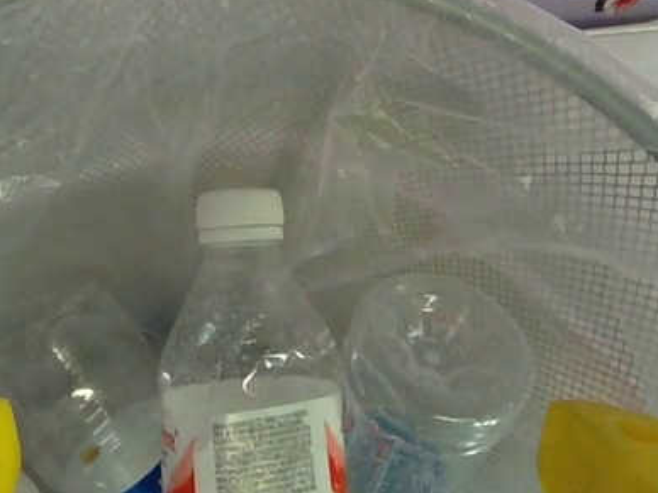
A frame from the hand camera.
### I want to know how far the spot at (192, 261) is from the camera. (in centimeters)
26.6

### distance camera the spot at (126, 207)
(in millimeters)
222

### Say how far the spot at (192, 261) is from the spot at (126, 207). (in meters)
0.050

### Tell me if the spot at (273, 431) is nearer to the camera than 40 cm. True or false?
true

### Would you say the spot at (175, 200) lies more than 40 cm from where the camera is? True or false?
false

